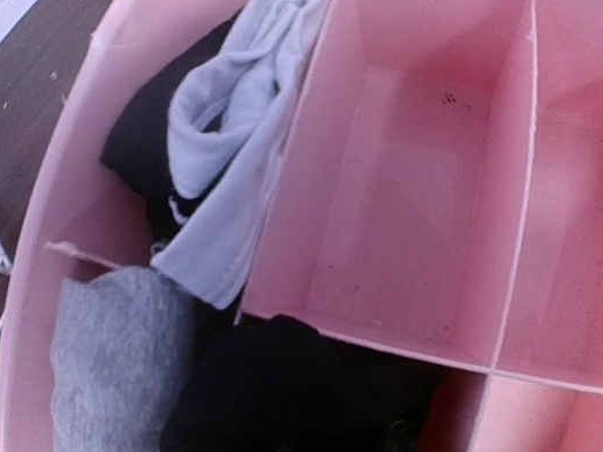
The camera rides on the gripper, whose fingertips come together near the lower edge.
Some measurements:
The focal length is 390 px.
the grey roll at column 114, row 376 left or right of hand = left
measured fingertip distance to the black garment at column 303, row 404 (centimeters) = 3.3
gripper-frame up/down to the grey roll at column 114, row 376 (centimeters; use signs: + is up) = 2.5
